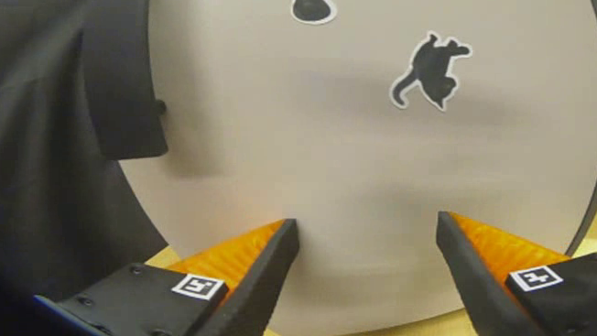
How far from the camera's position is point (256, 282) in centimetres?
10.8

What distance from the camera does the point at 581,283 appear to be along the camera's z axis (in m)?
0.057

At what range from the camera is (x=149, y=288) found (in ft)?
0.282

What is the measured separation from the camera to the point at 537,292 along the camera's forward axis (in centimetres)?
6.4

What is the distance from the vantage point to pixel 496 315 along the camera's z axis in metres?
0.069

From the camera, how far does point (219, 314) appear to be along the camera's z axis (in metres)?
0.083

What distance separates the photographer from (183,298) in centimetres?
8.3

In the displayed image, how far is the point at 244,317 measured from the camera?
91 mm
